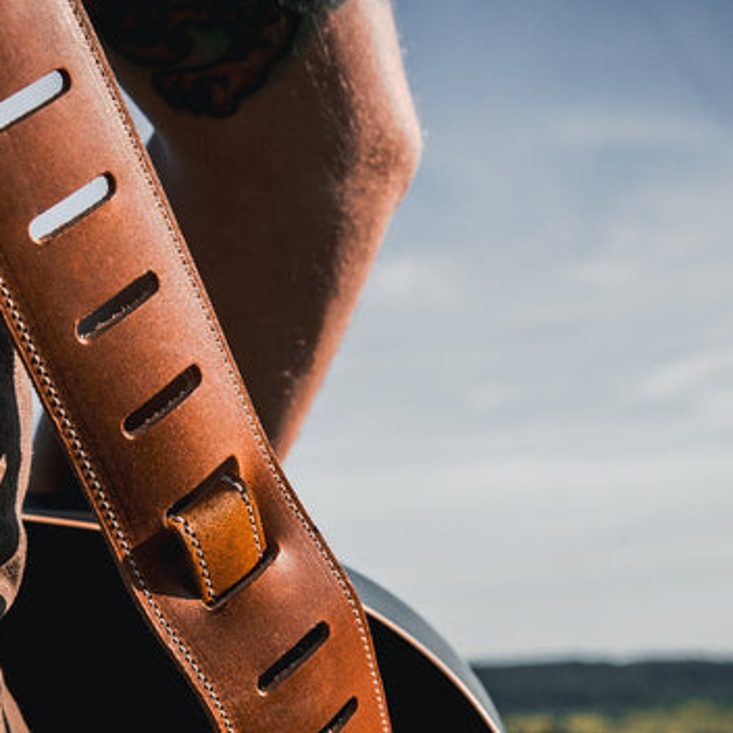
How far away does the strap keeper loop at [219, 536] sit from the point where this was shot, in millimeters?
around 490 mm
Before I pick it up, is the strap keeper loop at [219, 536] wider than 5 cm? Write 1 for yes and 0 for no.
0
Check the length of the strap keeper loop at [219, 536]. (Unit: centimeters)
around 4.2 cm
